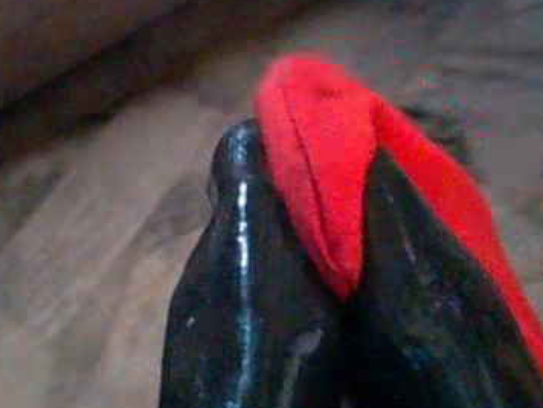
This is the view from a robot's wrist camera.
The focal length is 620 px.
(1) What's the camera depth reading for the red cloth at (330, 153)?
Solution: 6.8 centimetres
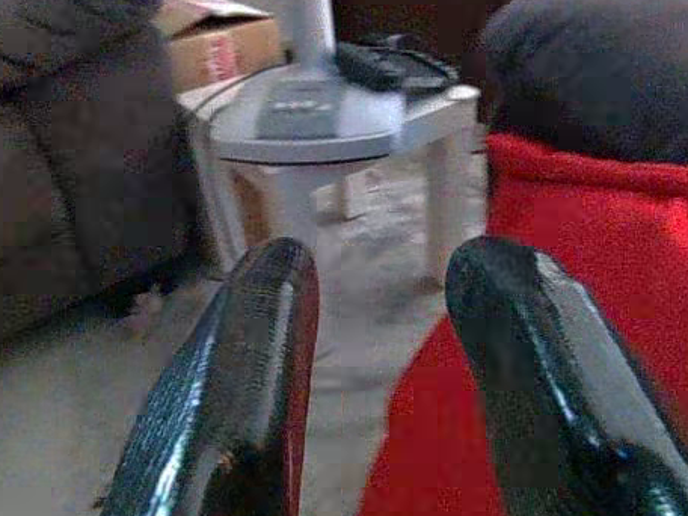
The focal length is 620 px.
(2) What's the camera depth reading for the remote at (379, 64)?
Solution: 75.3 centimetres
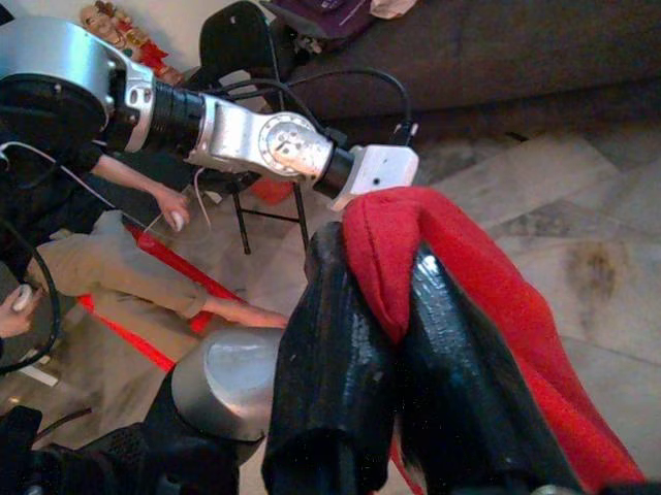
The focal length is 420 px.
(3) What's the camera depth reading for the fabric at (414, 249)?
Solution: 6.8 centimetres
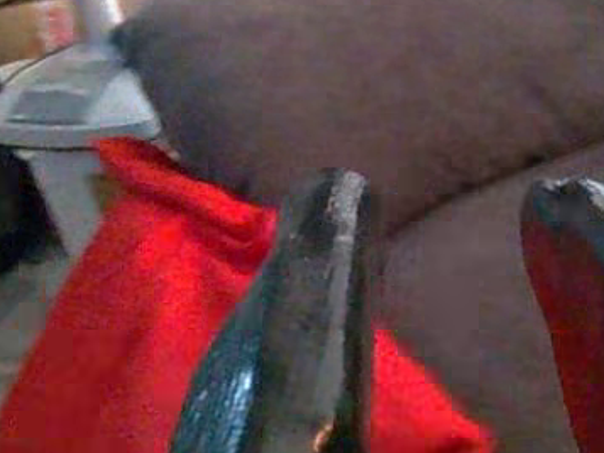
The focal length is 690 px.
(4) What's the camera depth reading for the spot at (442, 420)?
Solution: 25.8 centimetres
